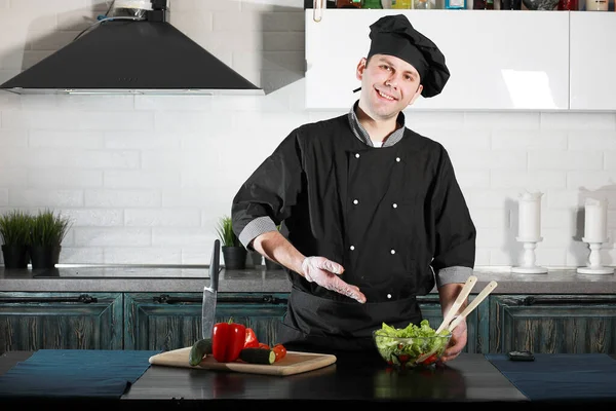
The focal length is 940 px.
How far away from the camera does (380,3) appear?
190 inches

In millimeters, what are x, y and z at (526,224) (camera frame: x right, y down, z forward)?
(1133, 99, 4902)

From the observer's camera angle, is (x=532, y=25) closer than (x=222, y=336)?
No

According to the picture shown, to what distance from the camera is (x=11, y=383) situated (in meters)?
2.38

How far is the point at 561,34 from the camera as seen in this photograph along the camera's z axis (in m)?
4.65

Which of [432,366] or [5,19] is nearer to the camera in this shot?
[432,366]

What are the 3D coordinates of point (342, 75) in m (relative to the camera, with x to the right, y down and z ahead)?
(0.17, -0.64, 4.62)

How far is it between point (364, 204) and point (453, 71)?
165 centimetres

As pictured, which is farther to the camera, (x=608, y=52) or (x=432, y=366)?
(x=608, y=52)

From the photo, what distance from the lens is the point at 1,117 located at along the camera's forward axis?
16.5ft

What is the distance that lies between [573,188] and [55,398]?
3.56 m

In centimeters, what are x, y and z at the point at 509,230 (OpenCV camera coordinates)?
(109, 14, 511)

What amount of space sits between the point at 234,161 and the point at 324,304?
212cm

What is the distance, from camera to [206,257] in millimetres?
5113

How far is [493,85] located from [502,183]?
675mm

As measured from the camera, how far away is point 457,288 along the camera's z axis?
3.15 m

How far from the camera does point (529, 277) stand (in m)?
4.65

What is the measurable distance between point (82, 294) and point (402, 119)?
1885 mm

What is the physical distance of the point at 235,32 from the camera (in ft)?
16.5

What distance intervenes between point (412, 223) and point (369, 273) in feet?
0.76

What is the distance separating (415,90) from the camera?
321cm
